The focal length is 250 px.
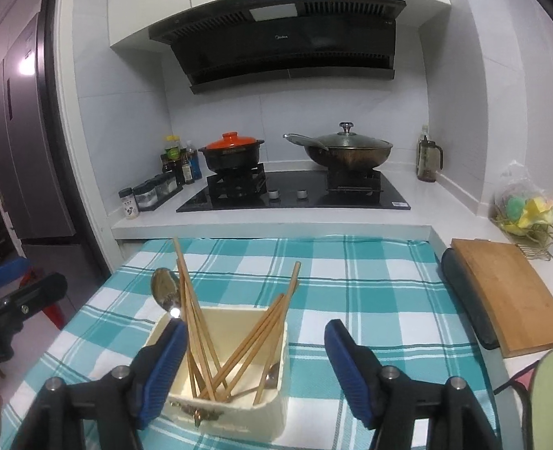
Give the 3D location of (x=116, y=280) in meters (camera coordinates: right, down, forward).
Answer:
(-0.433, 0.141, 0.566)

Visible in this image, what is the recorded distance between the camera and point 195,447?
21.0 cm

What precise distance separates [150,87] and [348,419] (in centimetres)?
134.4

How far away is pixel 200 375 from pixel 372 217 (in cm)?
55.5

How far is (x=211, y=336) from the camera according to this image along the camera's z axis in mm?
302

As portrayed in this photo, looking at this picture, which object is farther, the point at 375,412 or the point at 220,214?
the point at 220,214

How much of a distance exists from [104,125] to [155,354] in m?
0.95

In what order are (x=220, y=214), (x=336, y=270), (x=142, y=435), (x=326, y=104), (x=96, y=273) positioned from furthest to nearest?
(x=326, y=104) → (x=96, y=273) → (x=220, y=214) → (x=336, y=270) → (x=142, y=435)

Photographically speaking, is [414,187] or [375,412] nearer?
[375,412]

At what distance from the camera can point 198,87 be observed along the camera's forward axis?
3.220 ft

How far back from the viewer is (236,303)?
466 millimetres

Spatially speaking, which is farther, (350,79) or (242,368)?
(350,79)

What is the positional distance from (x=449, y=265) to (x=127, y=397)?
56.7 cm

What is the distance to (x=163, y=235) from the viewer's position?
2.429 feet

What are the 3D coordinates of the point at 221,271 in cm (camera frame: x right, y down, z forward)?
(-12.7, 10.8, 56.6)

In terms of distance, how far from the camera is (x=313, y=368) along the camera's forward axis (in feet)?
1.06

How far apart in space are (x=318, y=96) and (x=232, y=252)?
806mm

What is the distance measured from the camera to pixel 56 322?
1194 millimetres

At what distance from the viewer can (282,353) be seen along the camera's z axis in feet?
0.73

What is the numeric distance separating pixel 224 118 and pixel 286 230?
751mm

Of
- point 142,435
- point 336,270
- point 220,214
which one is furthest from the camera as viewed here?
point 220,214

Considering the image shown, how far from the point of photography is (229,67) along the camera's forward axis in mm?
897

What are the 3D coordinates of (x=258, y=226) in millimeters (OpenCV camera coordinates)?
(-49, 3, 674)
